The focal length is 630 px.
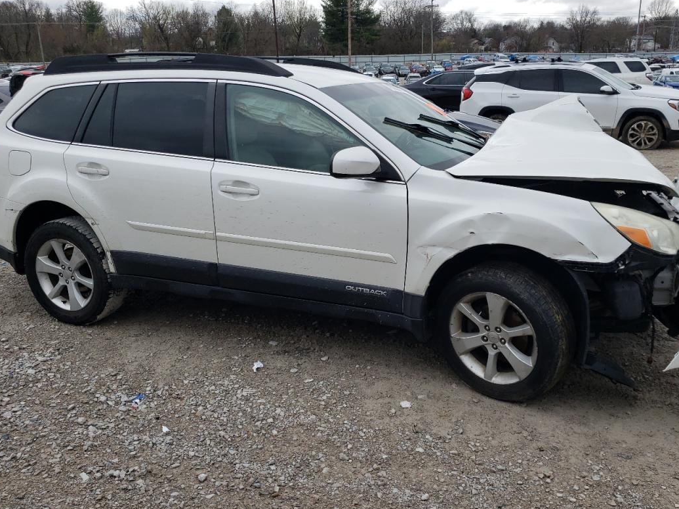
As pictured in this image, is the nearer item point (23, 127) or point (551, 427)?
point (551, 427)

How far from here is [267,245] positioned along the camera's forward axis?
3781 mm

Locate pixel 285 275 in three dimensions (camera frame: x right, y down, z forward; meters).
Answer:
(-0.33, 0.13, 3.80)

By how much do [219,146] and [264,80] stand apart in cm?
49

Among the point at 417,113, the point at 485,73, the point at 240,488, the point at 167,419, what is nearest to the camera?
the point at 240,488

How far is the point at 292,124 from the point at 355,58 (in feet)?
229

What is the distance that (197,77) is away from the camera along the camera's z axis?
403 cm

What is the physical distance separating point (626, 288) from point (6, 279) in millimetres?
5095

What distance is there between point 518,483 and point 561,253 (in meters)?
1.11

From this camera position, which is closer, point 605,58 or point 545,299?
point 545,299

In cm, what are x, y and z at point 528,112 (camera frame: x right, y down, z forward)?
(154, -116, 504)

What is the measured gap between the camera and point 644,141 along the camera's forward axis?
40.7 ft

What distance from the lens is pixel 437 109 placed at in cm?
492

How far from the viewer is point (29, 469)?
10.1ft

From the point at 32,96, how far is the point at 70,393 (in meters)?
2.20

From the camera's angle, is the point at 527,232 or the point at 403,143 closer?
the point at 527,232

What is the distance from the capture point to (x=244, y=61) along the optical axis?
3969mm

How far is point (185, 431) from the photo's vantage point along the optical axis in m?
3.35

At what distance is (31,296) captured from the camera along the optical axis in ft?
17.4

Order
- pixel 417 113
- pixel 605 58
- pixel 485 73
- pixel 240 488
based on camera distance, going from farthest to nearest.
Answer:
pixel 605 58 → pixel 485 73 → pixel 417 113 → pixel 240 488

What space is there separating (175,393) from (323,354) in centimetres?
94

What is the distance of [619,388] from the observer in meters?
3.61

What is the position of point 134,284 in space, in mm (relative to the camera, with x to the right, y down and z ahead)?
(-1380, 200, 4331)
